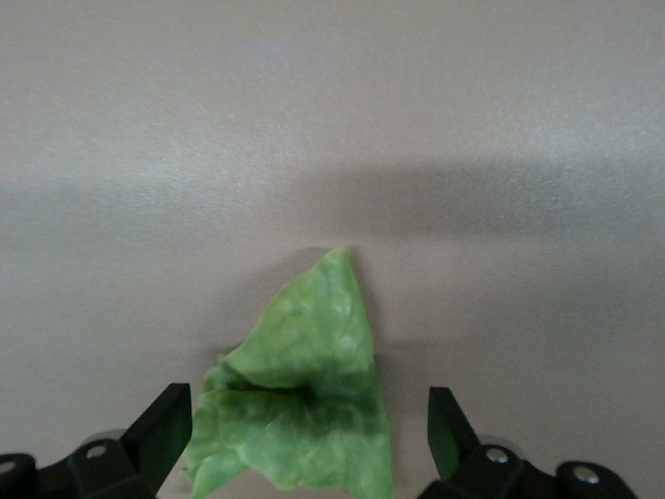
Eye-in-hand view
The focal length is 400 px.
the depth at point (x=192, y=28)? I need it in m. Format: JSON Answer: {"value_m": 0.159}
I'd like to know the distance between point (x=192, y=28) and point (x=294, y=297). I need it in m. Format: JSON Answer: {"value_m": 0.114}
What distance is point (x=294, y=297) from the camera at? I need it in m. Format: JSON Answer: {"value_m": 0.155}
Depth reading at point (x=568, y=322)? I need it in m. Format: JSON Answer: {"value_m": 0.174}
What's the distance between point (x=117, y=123) and point (x=576, y=291)? I need it in m. Format: JSON Answer: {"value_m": 0.205}
what's the real distance point (x=464, y=60) to point (x=137, y=246)
I need it in m. Format: JSON Answer: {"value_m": 0.156}
